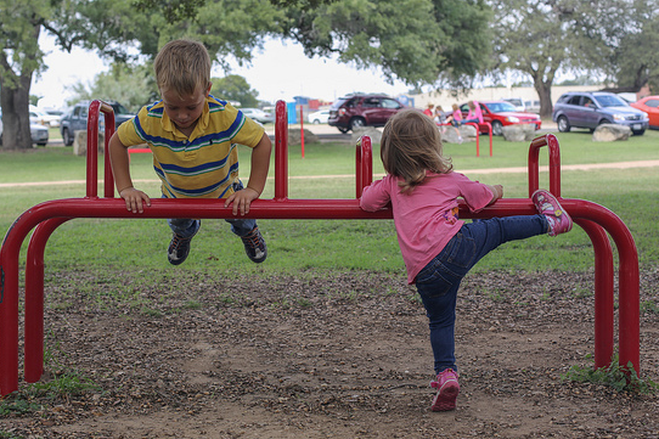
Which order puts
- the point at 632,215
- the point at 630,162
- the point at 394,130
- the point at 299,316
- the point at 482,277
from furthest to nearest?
the point at 630,162
the point at 632,215
the point at 482,277
the point at 299,316
the point at 394,130

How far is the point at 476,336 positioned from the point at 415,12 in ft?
71.5

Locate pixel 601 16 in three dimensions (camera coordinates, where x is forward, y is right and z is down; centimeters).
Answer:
(4438, 1549, -1158)

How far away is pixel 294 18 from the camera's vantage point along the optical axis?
26361mm

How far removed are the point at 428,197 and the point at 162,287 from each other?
309 cm

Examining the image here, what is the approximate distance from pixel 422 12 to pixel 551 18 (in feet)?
73.7

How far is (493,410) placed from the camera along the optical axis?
129 inches

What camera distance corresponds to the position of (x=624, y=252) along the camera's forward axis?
10.9ft

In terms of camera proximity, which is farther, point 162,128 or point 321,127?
point 321,127

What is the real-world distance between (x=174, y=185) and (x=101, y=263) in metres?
3.29

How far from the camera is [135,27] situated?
2316 centimetres

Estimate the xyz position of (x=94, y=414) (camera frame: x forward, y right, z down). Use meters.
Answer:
(3.20, -0.98, 0.81)

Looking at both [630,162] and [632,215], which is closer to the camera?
[632,215]

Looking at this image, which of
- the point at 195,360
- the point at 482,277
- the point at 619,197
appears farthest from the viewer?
the point at 619,197

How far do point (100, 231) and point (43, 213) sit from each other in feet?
17.3

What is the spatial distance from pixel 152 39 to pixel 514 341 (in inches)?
868

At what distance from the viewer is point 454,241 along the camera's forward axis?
307 centimetres

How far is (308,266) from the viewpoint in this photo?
6421 millimetres

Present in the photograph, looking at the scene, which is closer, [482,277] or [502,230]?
[502,230]

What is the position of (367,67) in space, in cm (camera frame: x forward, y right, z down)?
(2533, 125, -499)

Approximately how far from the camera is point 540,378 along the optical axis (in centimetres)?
367

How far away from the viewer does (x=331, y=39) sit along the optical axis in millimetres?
26717

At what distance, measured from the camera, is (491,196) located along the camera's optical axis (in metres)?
3.13
